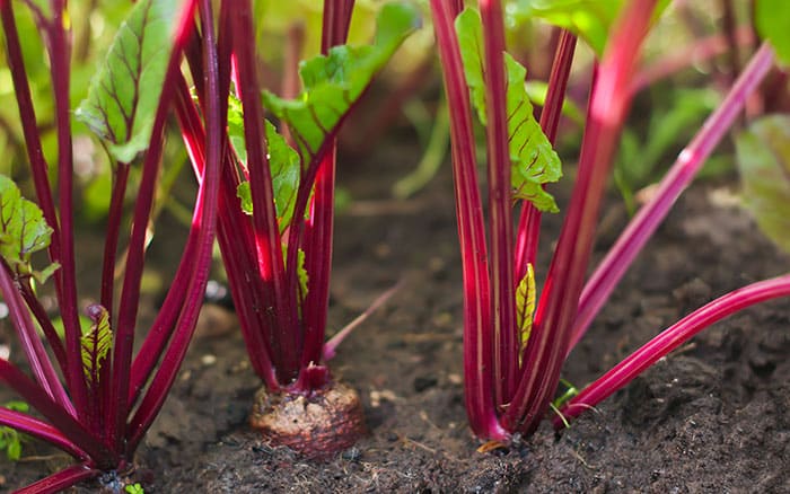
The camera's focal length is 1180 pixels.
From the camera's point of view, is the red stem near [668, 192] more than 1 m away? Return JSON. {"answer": false}
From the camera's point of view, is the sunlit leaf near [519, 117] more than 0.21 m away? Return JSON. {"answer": true}
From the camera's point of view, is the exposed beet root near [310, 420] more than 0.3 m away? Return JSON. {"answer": true}
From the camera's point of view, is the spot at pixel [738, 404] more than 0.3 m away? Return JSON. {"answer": true}
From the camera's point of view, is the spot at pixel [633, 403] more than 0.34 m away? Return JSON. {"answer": true}
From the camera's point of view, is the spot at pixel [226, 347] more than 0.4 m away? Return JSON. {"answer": true}
